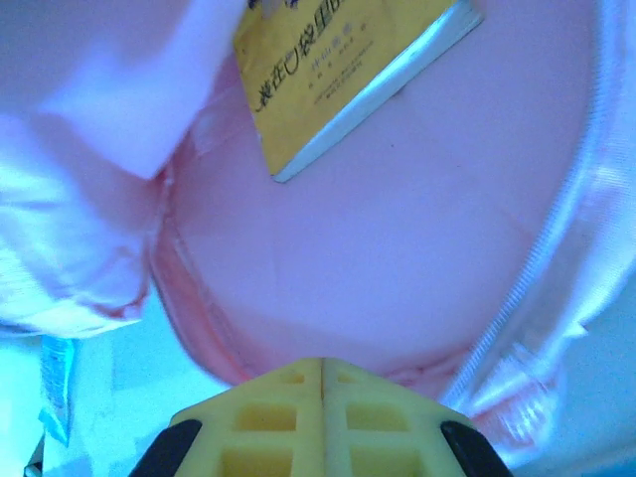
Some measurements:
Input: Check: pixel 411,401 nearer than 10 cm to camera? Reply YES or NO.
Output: YES
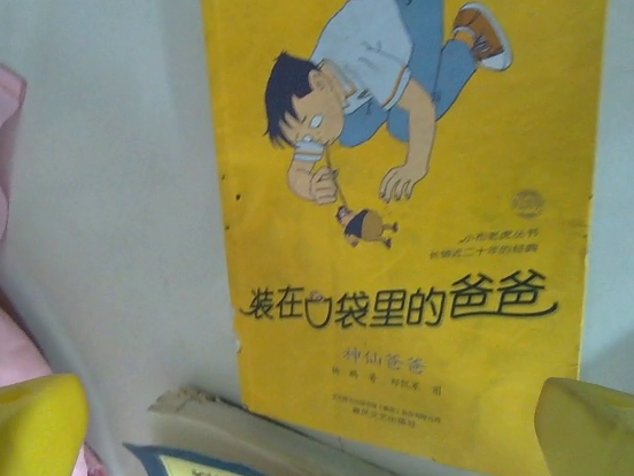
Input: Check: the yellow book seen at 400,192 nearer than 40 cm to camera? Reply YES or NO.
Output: YES
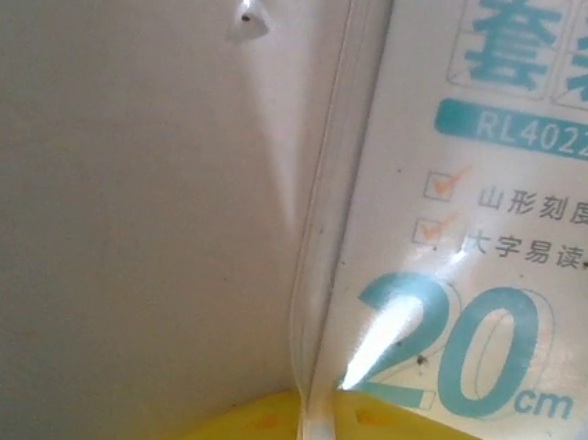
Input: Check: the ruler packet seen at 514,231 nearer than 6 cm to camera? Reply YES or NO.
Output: NO
